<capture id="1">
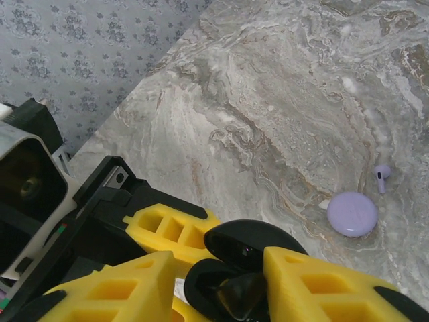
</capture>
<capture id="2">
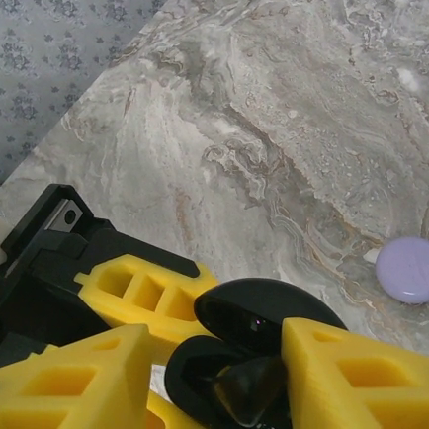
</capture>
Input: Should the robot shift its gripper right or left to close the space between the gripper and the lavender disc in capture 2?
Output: right
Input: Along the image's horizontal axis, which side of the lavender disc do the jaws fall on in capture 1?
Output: left
